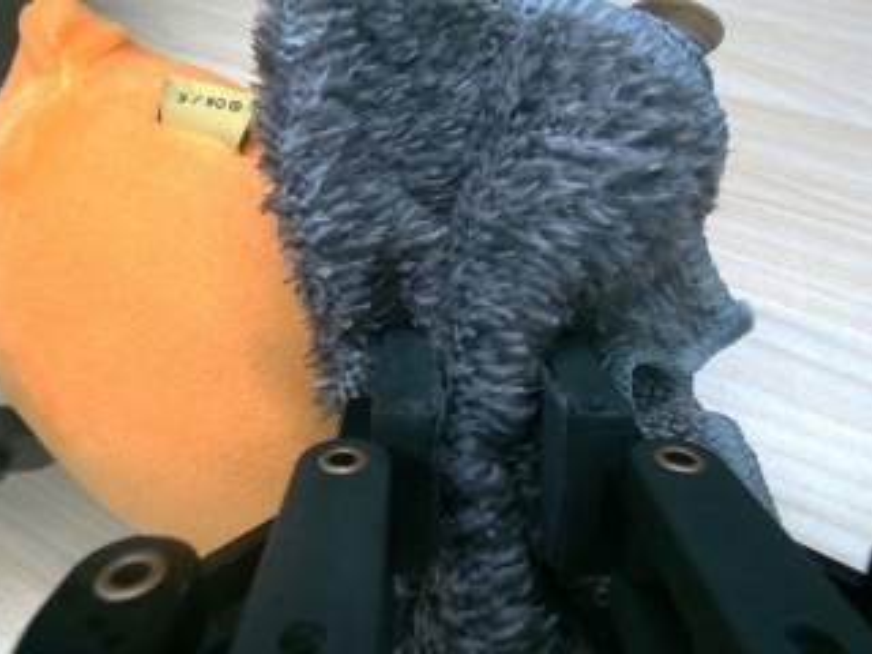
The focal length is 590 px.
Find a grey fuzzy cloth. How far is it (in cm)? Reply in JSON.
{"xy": [489, 205], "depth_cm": 8.6}
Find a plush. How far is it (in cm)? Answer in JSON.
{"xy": [104, 314], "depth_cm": 12.9}
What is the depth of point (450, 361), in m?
0.09
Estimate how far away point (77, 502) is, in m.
0.20
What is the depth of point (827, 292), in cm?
21.2
